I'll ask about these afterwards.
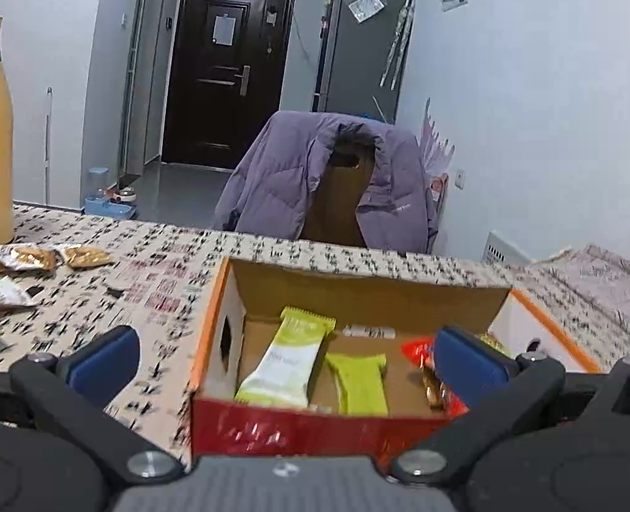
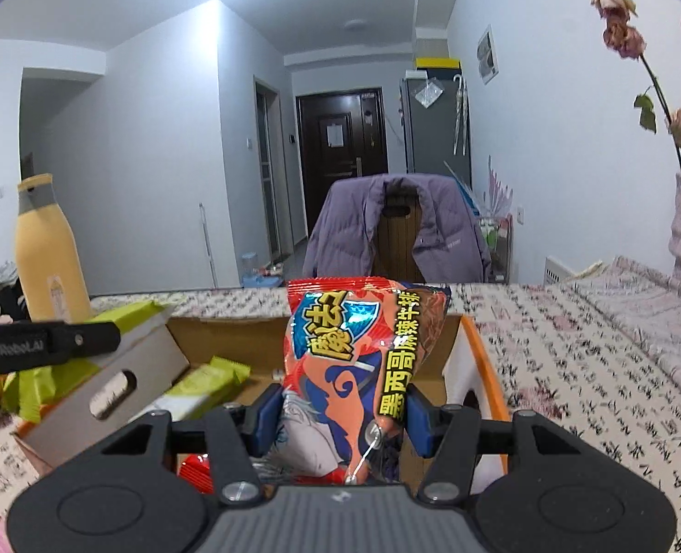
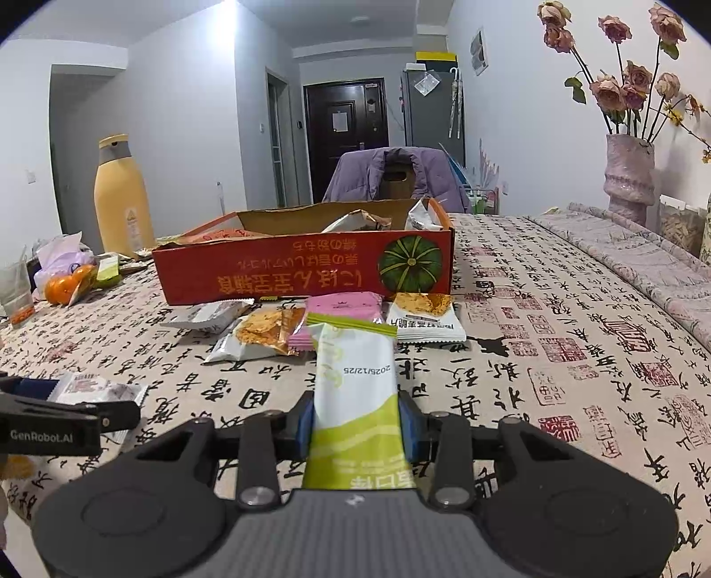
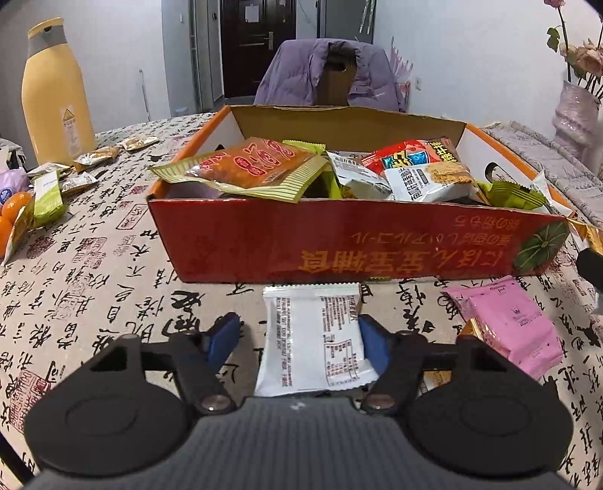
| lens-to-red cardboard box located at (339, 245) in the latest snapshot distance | 0.16 m |
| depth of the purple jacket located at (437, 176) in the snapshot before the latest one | 1.18 m |
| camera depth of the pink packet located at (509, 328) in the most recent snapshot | 0.13 m |
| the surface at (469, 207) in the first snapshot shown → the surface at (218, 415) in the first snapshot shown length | 1.81 m |
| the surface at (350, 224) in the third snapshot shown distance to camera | 0.33 m |
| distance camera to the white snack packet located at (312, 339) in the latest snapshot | 0.14 m |
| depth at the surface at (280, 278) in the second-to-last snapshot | 0.31 m |
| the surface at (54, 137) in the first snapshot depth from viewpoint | 2.41 m |
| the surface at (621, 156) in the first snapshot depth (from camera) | 1.00 m |
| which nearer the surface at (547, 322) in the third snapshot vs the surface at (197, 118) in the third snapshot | the surface at (547, 322) in the third snapshot |
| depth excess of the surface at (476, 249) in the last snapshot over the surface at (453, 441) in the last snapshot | 0.13 m |
